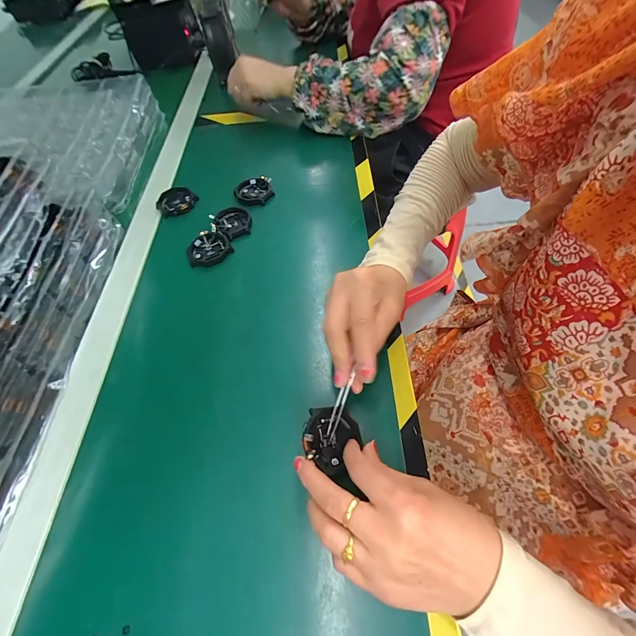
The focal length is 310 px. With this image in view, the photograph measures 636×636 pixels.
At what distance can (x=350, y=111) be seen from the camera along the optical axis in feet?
1.564

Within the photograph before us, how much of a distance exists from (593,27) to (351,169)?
1.367 ft

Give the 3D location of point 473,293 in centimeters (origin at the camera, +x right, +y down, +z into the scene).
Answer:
(62.8, -9.9, 125.1)

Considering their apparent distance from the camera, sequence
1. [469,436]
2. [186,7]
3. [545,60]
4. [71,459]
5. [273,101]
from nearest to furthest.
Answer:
[545,60] → [71,459] → [469,436] → [273,101] → [186,7]

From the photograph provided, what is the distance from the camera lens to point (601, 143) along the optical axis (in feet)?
0.577

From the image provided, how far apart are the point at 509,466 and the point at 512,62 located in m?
0.333

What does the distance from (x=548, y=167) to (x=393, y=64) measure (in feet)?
1.047

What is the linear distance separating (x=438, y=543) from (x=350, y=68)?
57.1 centimetres

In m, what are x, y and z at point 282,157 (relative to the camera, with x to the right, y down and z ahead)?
(-0.061, -0.275, 0.531)

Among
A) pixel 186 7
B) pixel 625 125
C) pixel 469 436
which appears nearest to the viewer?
pixel 625 125

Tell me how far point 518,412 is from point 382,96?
45.9 cm

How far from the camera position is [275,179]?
543 millimetres

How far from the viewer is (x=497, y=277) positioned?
12.16 inches

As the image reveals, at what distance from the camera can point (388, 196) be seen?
69.8 cm

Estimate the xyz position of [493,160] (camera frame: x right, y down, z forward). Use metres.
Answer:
(0.166, -0.149, 0.294)

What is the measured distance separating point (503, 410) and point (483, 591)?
0.579 feet

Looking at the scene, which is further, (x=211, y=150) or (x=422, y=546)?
(x=211, y=150)

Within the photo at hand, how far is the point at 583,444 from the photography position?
0.640ft

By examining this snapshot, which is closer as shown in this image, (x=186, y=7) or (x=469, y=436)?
(x=469, y=436)

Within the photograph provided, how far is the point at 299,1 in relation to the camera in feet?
2.013

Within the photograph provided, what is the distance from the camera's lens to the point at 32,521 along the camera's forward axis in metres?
0.247

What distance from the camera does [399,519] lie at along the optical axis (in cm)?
18.1
